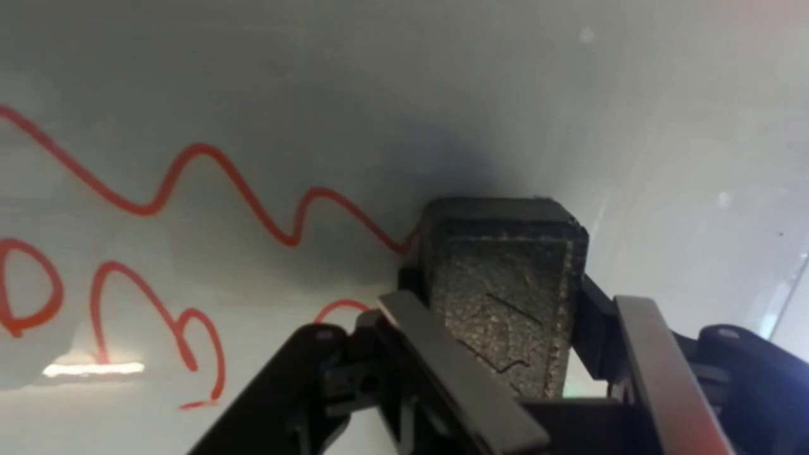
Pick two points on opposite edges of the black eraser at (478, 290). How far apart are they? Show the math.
Real span ≈ 4.7 cm
Edge pixels: (423, 284), (576, 302)
Span in the image = √((576 − 423)² + (302 − 284)²) = 154 px
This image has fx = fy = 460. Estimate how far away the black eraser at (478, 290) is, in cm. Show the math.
Depth = focal length × real span ÷ span in the image = 460 × 4.7 ÷ 154 = 14.0 cm
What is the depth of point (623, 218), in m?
0.204
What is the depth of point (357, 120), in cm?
14.2
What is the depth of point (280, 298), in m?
0.151
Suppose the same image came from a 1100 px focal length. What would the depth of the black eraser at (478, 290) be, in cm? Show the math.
Depth = focal length × real span ÷ span in the image = 1100 × 4.7 ÷ 154 = 33.6 cm
